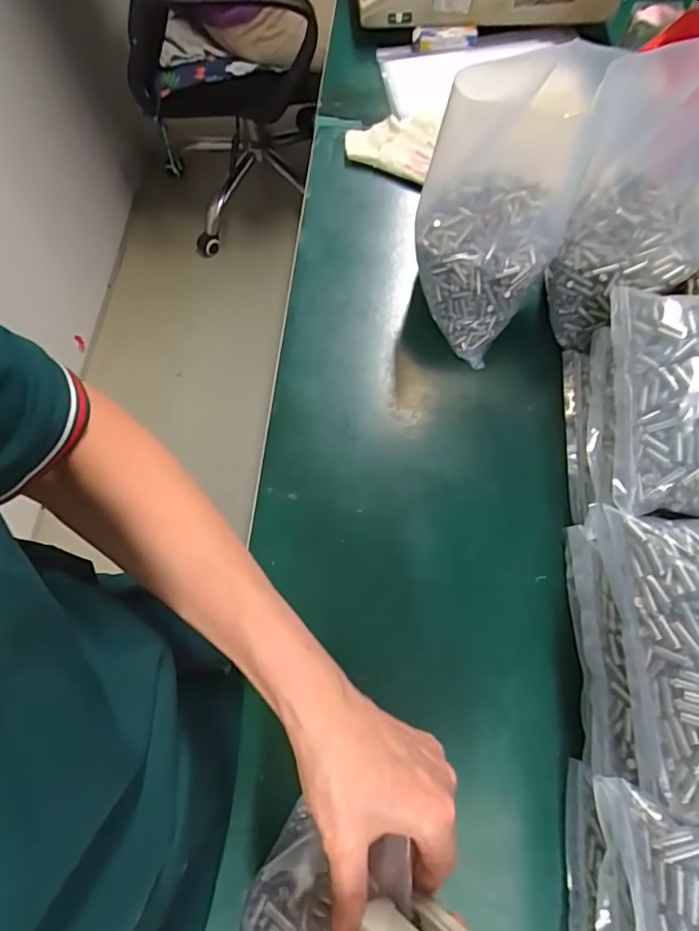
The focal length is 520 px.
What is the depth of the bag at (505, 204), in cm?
45.5
